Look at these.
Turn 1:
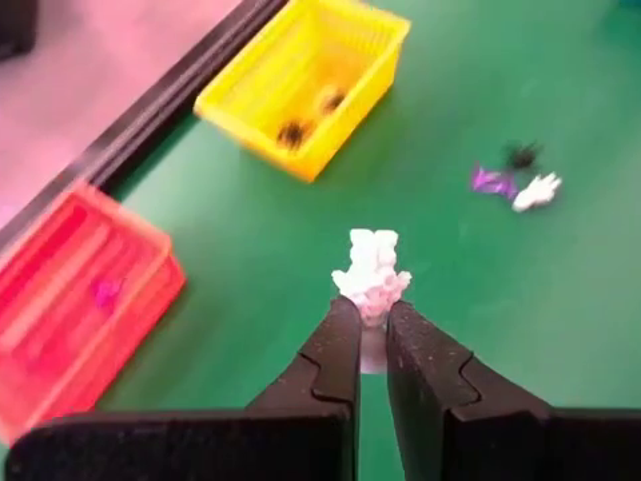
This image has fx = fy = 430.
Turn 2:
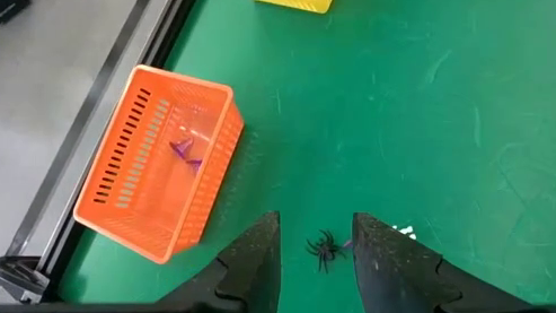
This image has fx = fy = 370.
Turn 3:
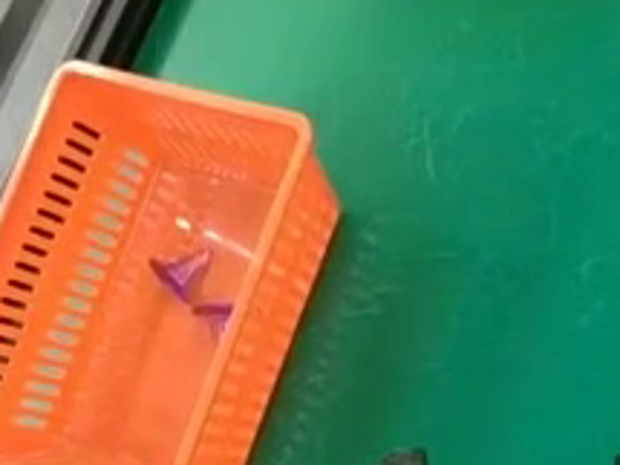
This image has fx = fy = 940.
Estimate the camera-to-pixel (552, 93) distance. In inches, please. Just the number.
13.1
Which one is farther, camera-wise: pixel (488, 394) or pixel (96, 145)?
pixel (96, 145)
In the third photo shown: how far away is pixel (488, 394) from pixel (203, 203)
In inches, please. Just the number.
5.5
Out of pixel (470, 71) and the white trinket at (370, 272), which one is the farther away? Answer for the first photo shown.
pixel (470, 71)
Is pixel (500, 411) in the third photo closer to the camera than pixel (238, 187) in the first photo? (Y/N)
Y
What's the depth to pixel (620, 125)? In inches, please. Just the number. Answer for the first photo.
13.2
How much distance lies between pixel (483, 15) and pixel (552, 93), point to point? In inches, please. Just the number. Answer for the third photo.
1.7
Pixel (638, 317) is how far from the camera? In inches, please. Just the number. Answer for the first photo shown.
10.8
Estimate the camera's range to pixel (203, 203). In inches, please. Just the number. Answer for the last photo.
14.9
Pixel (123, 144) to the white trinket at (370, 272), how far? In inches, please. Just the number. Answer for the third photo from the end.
14.6
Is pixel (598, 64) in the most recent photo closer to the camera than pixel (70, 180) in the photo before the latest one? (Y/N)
Y
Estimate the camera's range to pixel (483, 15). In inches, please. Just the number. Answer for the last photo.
13.9
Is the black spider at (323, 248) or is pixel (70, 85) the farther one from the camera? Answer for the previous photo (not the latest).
pixel (70, 85)
